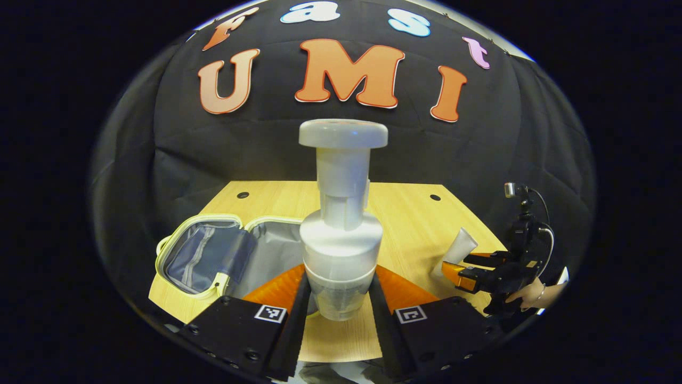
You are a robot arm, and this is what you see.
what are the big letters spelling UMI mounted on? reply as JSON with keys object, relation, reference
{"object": "UMI letters", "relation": "on", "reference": "black cloth backdrop"}
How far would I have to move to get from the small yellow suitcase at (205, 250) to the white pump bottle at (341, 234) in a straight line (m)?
0.485
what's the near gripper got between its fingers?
It's holding a white bottle with a wide, flat-topped pump.
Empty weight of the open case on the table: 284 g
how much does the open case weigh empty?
The open case weighs 284 g empty.
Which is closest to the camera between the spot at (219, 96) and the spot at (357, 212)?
spot at (357, 212)
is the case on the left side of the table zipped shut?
No, it's lying open.
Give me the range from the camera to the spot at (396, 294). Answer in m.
0.089
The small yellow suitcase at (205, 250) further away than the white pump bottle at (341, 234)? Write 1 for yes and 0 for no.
1
